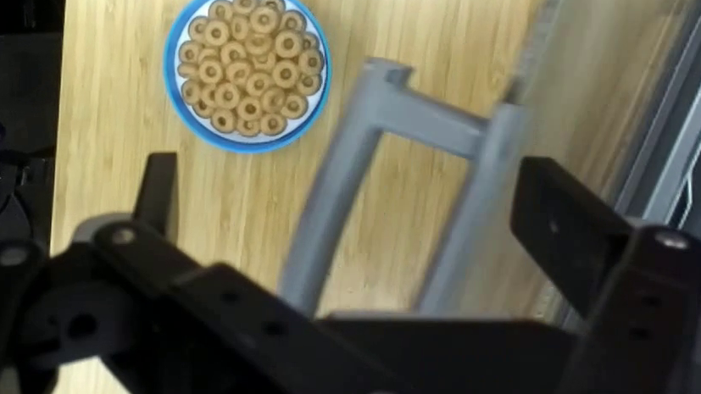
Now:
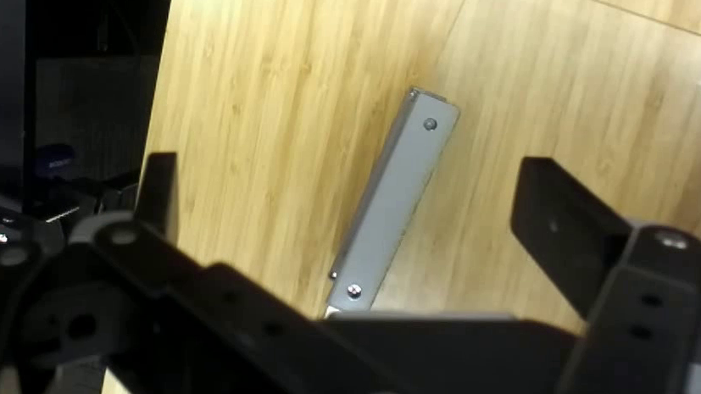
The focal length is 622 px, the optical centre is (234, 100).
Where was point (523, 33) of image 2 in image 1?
out of view
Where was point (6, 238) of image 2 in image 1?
out of view
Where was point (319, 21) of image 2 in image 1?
out of view
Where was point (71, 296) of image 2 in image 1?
on the gripper
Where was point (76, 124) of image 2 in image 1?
[29, 111]
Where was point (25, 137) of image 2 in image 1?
out of view
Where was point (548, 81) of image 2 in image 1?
[436, 3]
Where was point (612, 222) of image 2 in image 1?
on the gripper
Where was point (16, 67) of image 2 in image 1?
out of view
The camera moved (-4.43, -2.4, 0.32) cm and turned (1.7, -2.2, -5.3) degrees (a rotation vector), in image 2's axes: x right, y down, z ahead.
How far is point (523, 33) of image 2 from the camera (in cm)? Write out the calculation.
Match in image 1: out of view, so can't triangulate
Estimated depth ≈ 36.5 cm
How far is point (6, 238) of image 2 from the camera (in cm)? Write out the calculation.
Match in image 1: out of view, so can't triangulate
Estimated depth ≈ 37.5 cm
